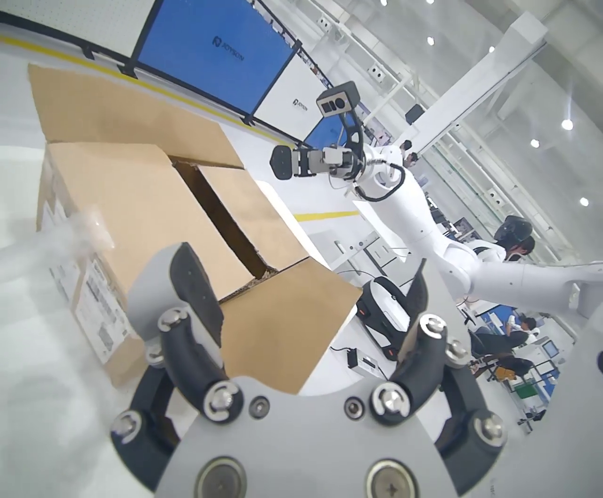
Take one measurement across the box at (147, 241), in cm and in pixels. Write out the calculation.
Actual span ≈ 35.1 cm
Edges: (71, 307), (241, 162)
Span in pixels = √((241 - 71)² + (307 - 162)²) = 223 px
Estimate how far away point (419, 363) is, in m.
0.068
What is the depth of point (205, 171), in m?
0.362
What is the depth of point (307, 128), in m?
3.785
